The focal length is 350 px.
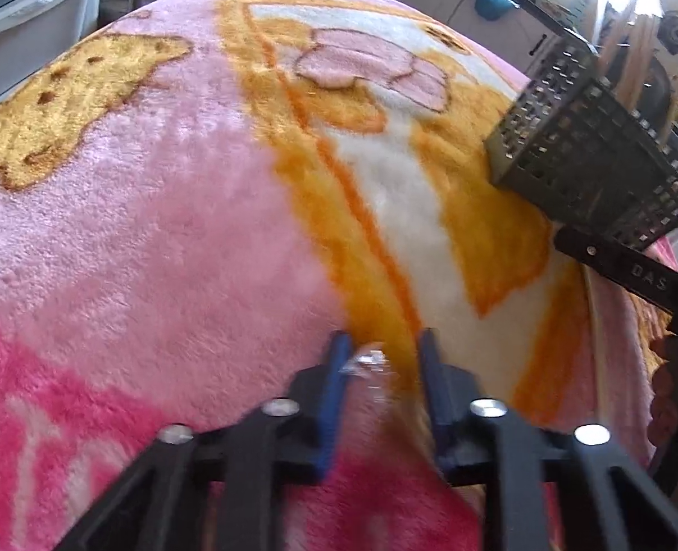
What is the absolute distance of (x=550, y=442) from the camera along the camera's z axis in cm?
6.3

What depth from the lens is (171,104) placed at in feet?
0.494

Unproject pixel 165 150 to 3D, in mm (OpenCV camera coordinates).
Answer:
(-80, -55, 136)

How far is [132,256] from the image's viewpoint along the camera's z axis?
109 millimetres

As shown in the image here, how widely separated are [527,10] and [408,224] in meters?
1.493

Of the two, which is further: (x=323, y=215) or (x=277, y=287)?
(x=323, y=215)

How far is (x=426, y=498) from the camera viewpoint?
0.100m

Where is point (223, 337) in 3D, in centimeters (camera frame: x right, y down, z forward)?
(-3.8, 2.0, 10.8)

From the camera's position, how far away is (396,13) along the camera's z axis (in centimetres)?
39.5

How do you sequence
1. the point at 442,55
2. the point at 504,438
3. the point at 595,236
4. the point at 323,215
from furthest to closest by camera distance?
the point at 442,55
the point at 595,236
the point at 323,215
the point at 504,438

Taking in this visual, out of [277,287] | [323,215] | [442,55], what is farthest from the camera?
[442,55]

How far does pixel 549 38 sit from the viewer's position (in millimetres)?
989

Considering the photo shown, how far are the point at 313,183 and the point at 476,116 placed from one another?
0.205 m

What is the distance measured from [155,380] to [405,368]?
87mm

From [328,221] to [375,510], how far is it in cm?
11.4

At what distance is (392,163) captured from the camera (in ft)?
0.608

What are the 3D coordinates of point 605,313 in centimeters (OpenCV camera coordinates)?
(19.1, 3.0, 19.6)

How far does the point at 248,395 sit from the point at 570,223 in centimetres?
26.0

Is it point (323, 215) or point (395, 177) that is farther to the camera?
point (395, 177)

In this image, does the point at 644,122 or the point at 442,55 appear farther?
the point at 442,55

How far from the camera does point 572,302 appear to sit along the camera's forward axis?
0.609ft

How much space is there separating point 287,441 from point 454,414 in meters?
0.040

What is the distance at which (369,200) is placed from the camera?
6.42 inches
